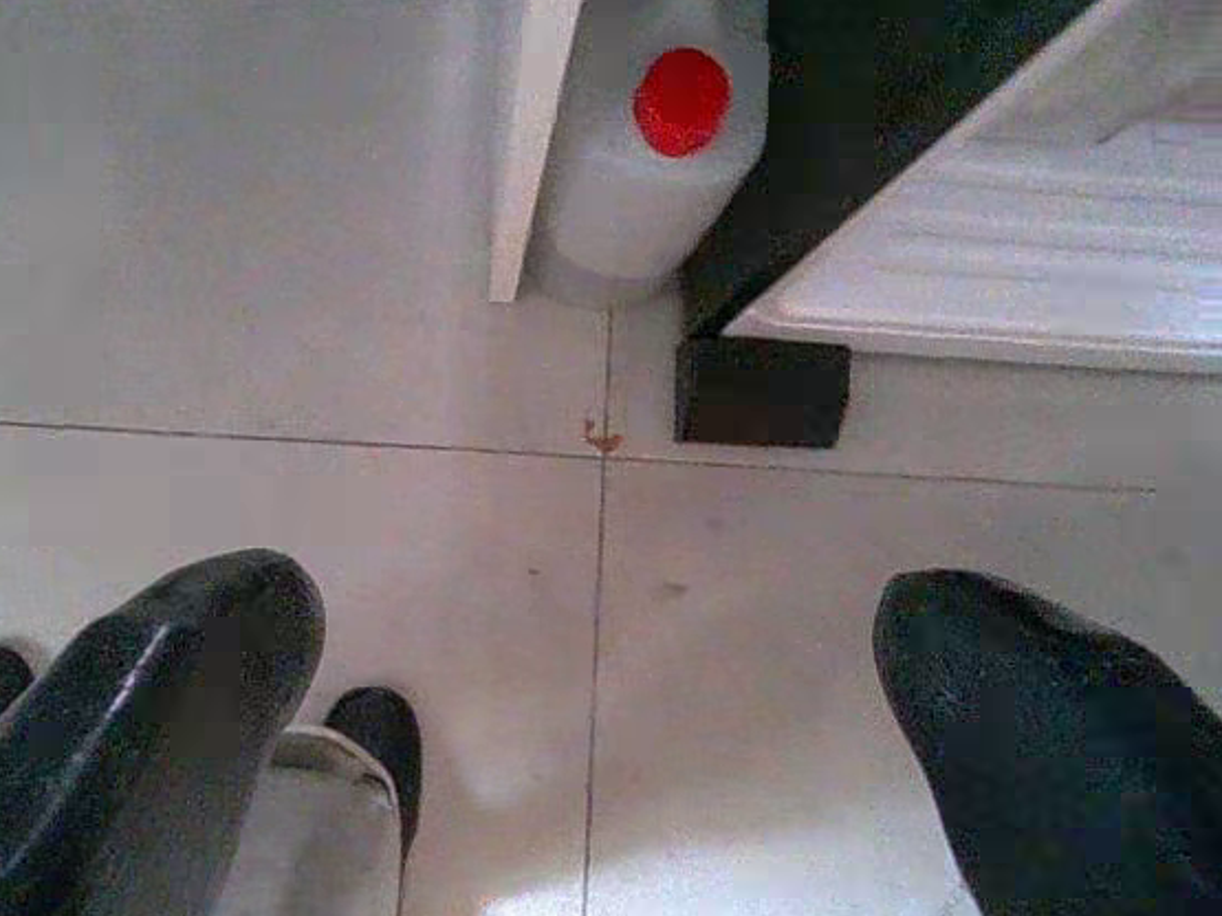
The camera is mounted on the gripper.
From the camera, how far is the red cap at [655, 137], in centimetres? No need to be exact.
around 41 cm
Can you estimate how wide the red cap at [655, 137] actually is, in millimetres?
around 43 mm
